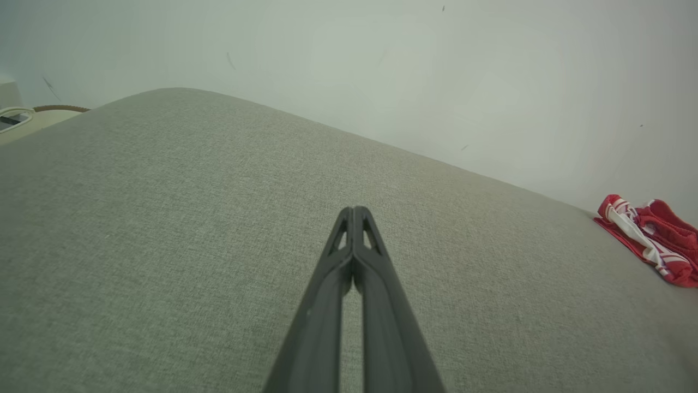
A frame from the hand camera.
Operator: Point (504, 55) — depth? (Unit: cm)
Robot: 52.6
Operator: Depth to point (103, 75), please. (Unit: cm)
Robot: 56.1
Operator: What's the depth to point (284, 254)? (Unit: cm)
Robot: 20.4
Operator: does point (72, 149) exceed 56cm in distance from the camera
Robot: no
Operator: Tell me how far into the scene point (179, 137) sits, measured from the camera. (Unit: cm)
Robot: 28.4
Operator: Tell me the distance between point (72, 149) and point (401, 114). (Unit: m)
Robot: 0.549
